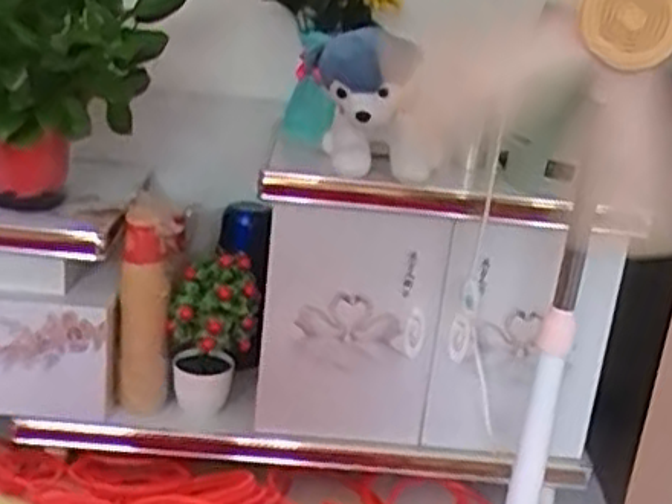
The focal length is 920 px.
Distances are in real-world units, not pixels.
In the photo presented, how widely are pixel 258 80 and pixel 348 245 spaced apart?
0.31 metres

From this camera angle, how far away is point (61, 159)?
1.24 metres

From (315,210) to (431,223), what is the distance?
6.29 inches

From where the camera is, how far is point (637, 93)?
2.617 ft

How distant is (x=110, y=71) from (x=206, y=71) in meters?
0.25

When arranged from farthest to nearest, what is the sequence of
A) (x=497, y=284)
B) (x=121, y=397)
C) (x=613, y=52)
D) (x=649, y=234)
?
(x=121, y=397) → (x=497, y=284) → (x=649, y=234) → (x=613, y=52)

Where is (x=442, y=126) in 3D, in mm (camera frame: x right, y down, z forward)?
(153, -182, 1318)

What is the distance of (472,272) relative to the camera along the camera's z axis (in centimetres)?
126.4

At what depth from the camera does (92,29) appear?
1183 millimetres

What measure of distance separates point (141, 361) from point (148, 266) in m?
0.15

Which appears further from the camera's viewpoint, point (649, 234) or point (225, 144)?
point (225, 144)

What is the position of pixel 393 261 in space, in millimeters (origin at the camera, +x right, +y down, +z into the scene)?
(80, 14, 1275)

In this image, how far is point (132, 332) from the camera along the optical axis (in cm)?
139.7

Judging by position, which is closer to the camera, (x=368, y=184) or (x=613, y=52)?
(x=613, y=52)

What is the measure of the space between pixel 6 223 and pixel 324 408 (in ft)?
1.72

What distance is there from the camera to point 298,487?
1.42 meters

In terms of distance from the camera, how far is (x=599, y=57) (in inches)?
32.23

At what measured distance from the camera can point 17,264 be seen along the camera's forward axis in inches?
52.04

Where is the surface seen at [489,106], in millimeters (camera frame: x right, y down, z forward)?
(198, -188, 1174)

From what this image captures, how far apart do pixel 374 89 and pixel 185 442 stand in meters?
0.60

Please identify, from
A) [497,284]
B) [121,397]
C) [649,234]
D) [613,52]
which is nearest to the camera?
[613,52]

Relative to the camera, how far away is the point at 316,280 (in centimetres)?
128.2

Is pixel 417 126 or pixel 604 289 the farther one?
pixel 417 126
